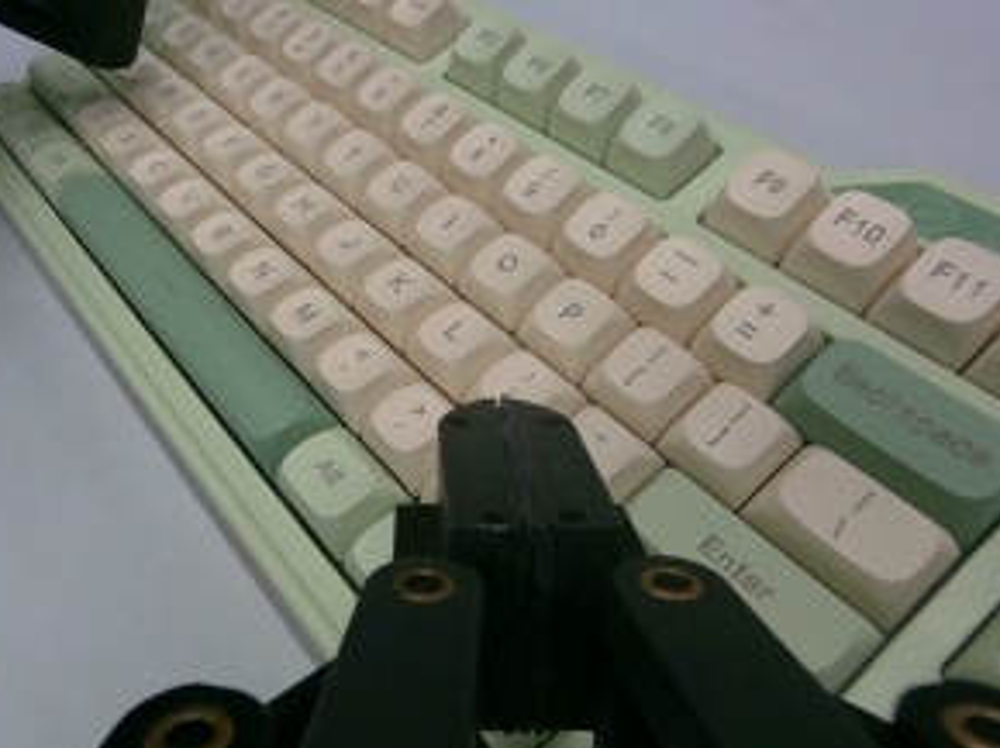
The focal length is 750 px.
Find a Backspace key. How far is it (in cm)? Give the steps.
Pixel: (912, 429)
Opposite edges: (877, 478), (939, 391)
Size in pixels = √((939 − 877)² + (478 − 391)²) = 107 px
Actual size ≈ 1.7 cm
Distance = focal length × actual size / size in pixels = 750 × 1.7 / 107 = 11.9 cm
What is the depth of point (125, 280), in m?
0.183
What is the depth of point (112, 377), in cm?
20.3
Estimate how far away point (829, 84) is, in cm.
21.5
